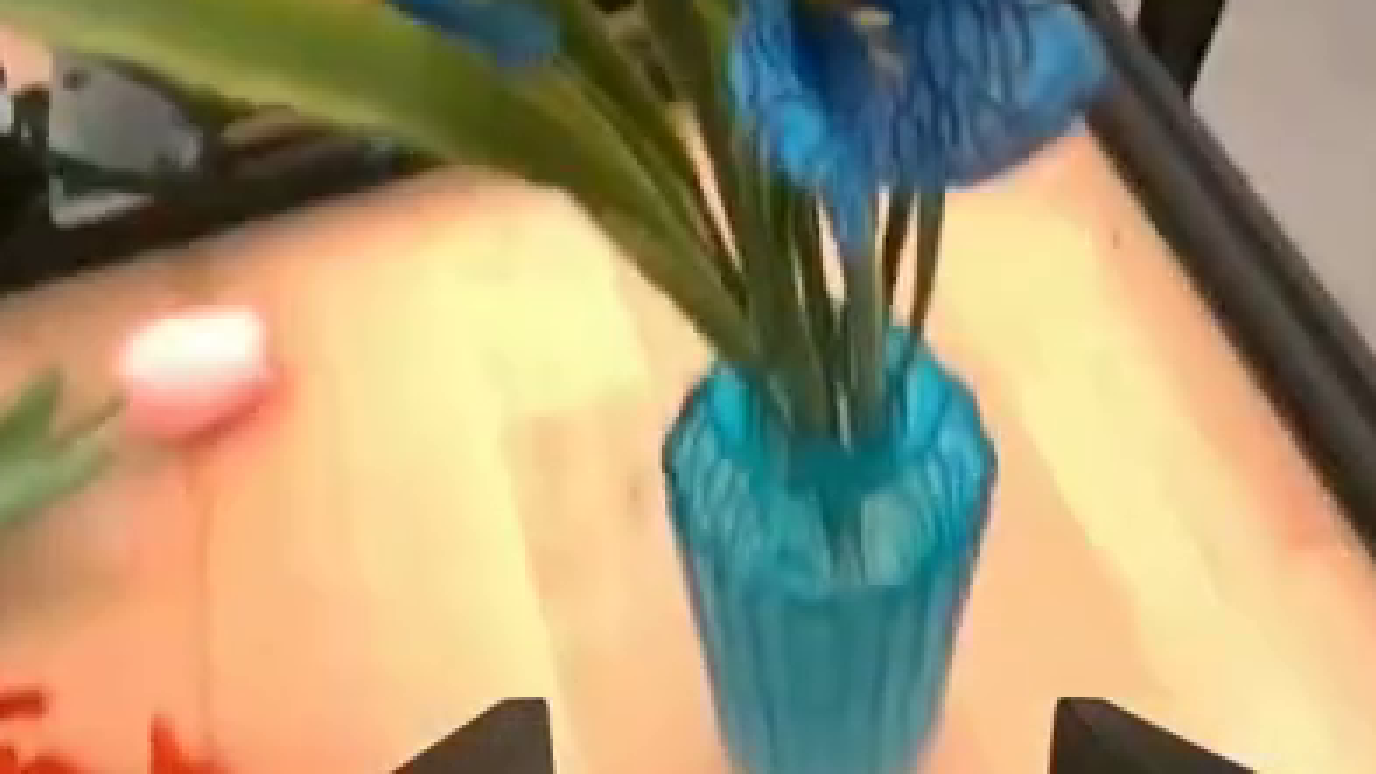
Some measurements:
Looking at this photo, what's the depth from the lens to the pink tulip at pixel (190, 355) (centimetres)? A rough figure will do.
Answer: about 33 centimetres
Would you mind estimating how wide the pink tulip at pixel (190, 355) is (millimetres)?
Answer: about 44 millimetres
